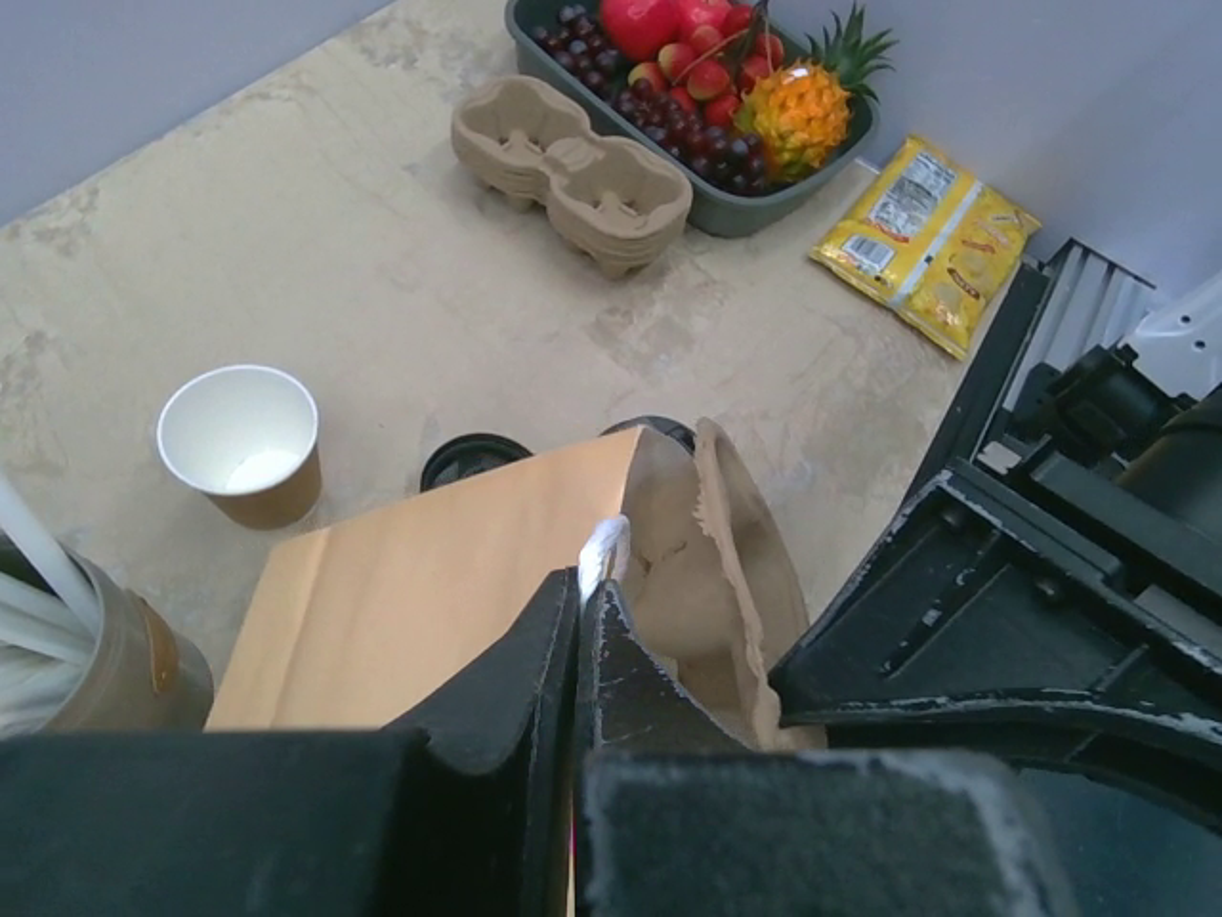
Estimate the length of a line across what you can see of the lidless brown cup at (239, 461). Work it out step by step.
Actual span ≈ 9.8 cm
Opposite edges: (239, 365), (239, 522)
Span in the image = 522 - 365 = 157 px
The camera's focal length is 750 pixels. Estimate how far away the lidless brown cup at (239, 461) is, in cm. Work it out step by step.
Distance = focal length · actual span / span in the image = 750 · 9.8 / 157 = 46.8 cm
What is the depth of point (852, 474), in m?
0.61
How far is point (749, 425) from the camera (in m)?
0.61
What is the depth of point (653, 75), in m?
0.74
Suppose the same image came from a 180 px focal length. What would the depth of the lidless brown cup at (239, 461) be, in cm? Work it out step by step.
Distance = focal length · actual span / span in the image = 180 · 9.8 / 157 = 11.2 cm
